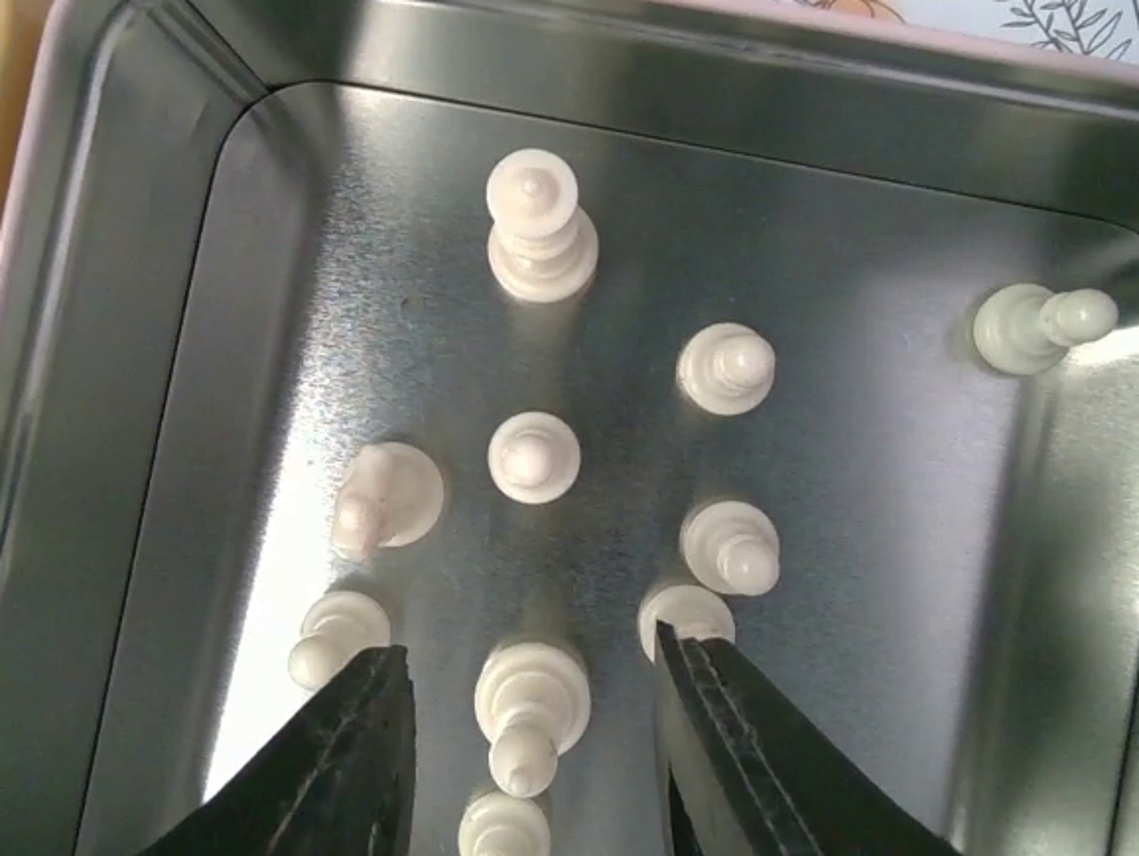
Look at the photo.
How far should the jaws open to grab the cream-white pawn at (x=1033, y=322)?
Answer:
Approximately 1.3 cm.
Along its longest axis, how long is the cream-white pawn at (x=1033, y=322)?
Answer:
Approximately 2.1 cm.
